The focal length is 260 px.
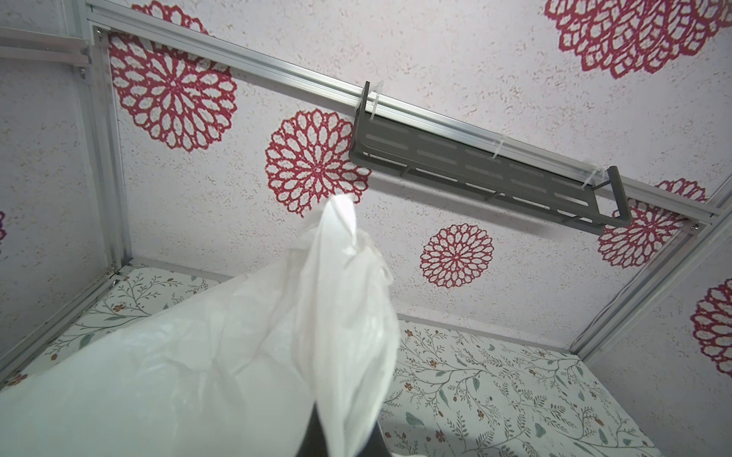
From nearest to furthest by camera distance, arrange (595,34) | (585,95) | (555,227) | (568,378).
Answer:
1. (595,34)
2. (585,95)
3. (555,227)
4. (568,378)

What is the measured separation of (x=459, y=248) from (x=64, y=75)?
0.769 meters

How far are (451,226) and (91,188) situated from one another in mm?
717

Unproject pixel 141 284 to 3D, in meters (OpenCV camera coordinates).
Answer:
(-0.399, 0.106, 0.505)

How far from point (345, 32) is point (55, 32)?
1.346 feet

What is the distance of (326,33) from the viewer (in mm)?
406

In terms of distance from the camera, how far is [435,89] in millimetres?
442

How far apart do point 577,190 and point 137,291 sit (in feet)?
2.795

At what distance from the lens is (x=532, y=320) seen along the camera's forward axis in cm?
69.1

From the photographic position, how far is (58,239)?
0.438m

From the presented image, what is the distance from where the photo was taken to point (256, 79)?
1.427 feet

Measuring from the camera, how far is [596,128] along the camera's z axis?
0.472m

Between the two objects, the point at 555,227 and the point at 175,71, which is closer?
the point at 175,71

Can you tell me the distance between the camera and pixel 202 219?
548 millimetres

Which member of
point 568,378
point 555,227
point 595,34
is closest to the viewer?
point 595,34

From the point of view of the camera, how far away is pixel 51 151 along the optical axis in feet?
1.291

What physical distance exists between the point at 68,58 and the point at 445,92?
573mm

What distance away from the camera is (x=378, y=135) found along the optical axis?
0.420m

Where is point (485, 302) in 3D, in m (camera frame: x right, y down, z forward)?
(0.368, 0.185, 0.665)

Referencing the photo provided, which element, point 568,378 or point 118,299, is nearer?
point 118,299

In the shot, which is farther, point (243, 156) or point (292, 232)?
point (292, 232)

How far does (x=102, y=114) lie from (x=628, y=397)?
4.093 feet

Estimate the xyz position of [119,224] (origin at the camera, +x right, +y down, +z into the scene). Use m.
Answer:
(-0.465, -0.005, 0.531)
